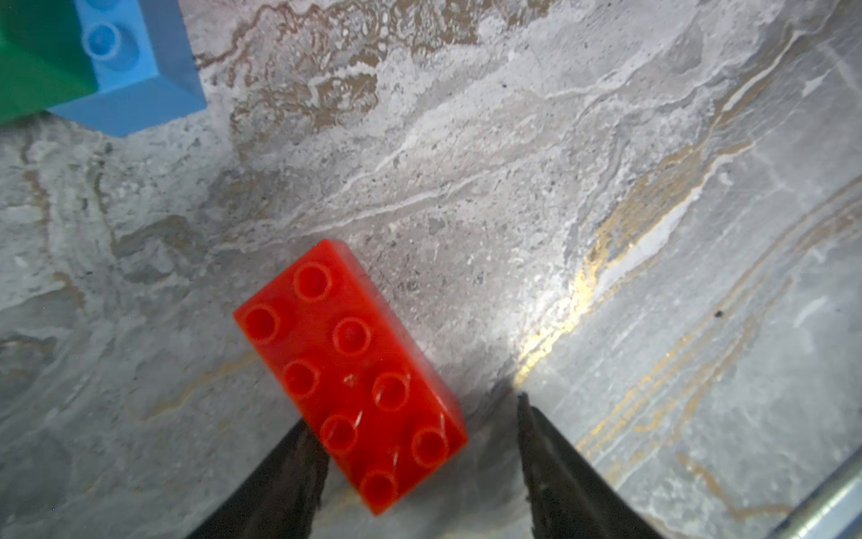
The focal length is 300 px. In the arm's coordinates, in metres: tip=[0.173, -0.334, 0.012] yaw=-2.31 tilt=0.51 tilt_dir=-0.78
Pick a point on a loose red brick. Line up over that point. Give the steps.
Loose red brick: pixel (349, 373)
Where the gripper would land: (424, 425)
Error right in the image: about -0.020 m
Error up in the image: about 0.021 m
Image right, in the arm's axes = (cos(yaw), sin(yaw)) = (cos(-2.31), sin(-2.31)) = (-0.674, -0.739)
Image up, in the arm's axes = (-sin(yaw), cos(yaw)) = (0.739, -0.674)
Move = error right * image right + error up * image up = -0.020 * (-0.674, -0.739) + 0.021 * (0.739, -0.674) = (0.029, 0.001) m
Goal = tip + move = (0.173, -0.334) + (0.029, 0.001) = (0.202, -0.333) m
Length of the move = sqrt(0.029^2 + 0.001^2) = 0.029 m
Already lined up (within 0.02 m)? 0.029 >= 0.02, so no
